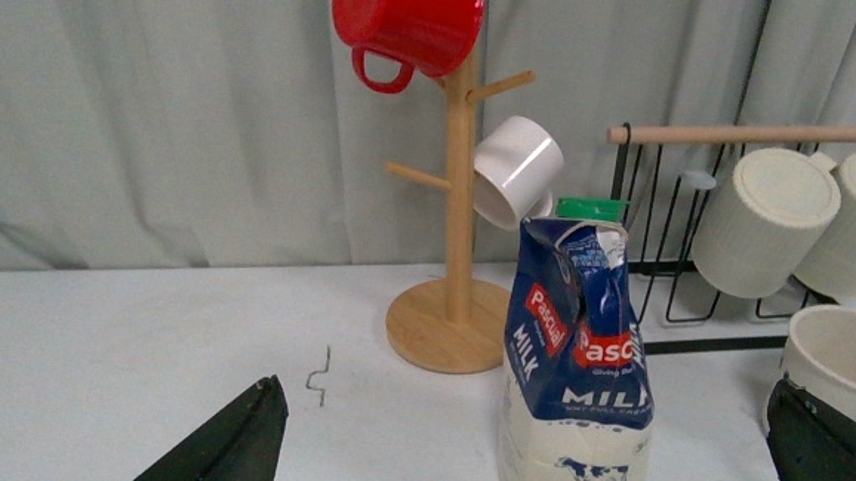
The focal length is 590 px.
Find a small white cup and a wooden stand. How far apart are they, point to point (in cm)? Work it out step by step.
Small white cup: pixel (766, 216), depth ≈ 40.5 cm
Wooden stand: pixel (443, 323), depth ≈ 51.0 cm
Gap in the image plane ≈ 24.1 cm
Depth gap = 51.0 - 40.5 = 10.5 cm
Straight-line distance = sqrt(gap in the image plane^2 + depth gap^2) = sqrt(24.1^2 + 10.5^2) = 26.3 cm
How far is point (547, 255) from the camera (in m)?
0.28
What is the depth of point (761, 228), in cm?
41.2
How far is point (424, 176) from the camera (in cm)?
42.3
